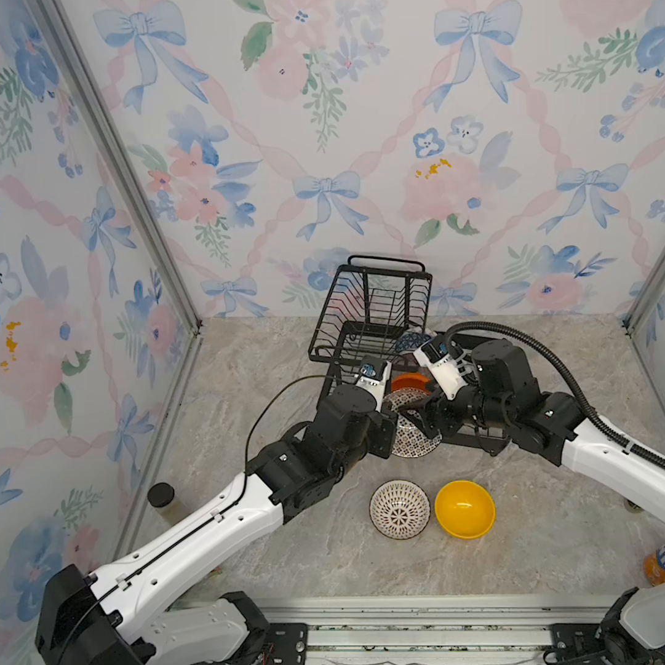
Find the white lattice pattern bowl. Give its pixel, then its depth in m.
(401, 505), 0.897 m
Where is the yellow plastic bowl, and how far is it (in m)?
(464, 509), 0.867 m
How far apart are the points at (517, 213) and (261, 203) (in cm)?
57.2
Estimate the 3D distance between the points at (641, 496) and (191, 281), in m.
1.078
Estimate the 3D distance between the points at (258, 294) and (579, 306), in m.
0.857
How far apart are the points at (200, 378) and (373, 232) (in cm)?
54.1
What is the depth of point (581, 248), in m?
1.104
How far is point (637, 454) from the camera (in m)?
0.504
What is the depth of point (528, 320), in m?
1.243
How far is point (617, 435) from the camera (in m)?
0.529
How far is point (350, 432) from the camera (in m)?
0.550
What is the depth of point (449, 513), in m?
0.875
